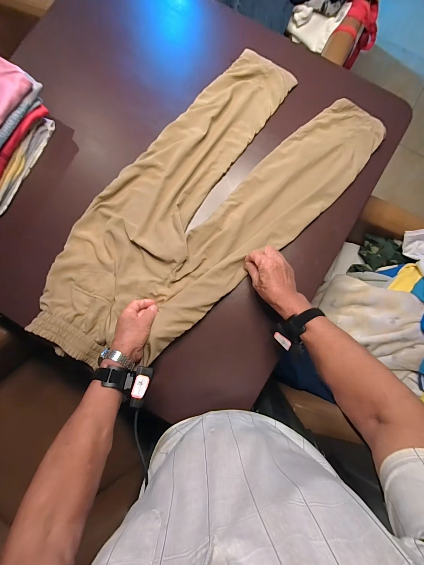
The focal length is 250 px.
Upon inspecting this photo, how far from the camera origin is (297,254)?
23.60 inches

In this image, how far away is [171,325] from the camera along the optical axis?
1.758 ft

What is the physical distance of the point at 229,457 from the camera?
0.327 metres

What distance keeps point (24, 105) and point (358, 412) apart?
86.6 centimetres

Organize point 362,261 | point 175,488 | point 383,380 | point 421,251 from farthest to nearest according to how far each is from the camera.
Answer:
point 362,261 > point 421,251 > point 383,380 > point 175,488

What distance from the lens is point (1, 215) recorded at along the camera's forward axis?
0.614 metres

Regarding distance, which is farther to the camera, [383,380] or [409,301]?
[409,301]

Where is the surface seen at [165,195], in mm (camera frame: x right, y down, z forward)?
(-110, -207, 603)

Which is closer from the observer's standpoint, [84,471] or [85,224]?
[84,471]

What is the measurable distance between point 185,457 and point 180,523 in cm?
9.7

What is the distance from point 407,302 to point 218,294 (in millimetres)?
524

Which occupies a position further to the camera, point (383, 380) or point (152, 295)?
point (152, 295)

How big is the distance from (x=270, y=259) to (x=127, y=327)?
0.310 meters

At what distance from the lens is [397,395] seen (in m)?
0.316

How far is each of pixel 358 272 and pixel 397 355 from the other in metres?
0.262

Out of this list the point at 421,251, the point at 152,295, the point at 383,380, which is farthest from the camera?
the point at 421,251

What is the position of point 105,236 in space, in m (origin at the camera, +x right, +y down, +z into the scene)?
(-0.249, -0.109, 0.593)

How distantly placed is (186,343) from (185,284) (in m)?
0.139

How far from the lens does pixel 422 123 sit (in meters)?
1.555

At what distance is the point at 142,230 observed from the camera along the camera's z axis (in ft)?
1.953

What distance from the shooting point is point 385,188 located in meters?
1.450

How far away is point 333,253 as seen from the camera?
598 millimetres

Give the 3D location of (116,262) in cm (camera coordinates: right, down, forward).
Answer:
(-22.3, -4.7, 59.0)
